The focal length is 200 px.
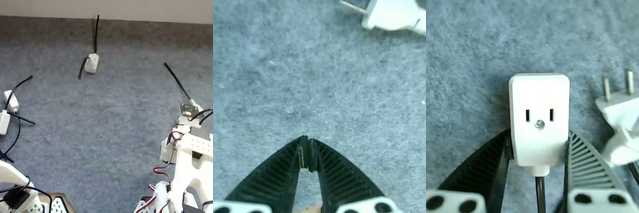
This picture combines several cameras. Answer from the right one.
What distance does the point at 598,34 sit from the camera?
0.110m

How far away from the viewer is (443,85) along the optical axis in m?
0.118

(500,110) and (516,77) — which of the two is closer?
(516,77)

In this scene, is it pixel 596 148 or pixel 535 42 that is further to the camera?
pixel 596 148

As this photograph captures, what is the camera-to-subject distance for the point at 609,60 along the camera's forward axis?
0.115 meters

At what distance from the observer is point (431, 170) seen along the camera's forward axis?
0.136 m

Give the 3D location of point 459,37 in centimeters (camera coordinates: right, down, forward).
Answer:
(-4.0, -3.8, 11.0)

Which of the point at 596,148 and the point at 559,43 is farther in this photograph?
the point at 596,148

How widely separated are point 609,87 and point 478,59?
78mm

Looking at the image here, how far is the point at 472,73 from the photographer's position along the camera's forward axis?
4.57 inches

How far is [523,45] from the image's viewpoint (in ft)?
0.366

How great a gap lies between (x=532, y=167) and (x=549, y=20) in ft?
0.272

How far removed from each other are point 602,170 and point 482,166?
0.181 feet

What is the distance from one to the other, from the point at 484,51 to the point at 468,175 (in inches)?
2.60

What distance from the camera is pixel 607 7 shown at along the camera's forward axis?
4.19 inches

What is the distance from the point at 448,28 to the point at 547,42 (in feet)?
0.179

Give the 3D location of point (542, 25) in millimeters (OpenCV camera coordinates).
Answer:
(6, -43, 109)

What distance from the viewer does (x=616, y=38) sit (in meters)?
0.111

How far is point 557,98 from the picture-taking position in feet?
0.342

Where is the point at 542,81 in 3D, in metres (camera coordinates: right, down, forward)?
(0.005, -0.013, 0.102)

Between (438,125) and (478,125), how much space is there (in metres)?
0.025
